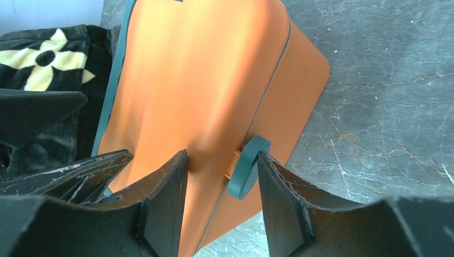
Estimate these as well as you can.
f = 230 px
Query: Find: distance between gripper tips and the round teal latch.
Result: Around 1.9 centimetres, I'd say.
